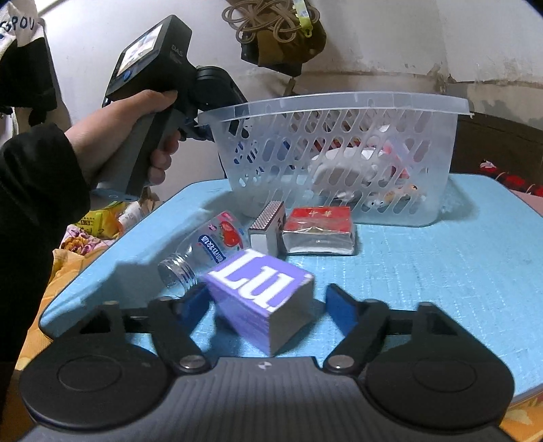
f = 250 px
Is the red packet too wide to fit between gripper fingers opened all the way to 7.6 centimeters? No.
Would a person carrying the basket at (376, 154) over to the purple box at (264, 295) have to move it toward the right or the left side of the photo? left
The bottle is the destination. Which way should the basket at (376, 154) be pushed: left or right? left
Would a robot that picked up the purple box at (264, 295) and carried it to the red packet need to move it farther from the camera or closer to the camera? farther
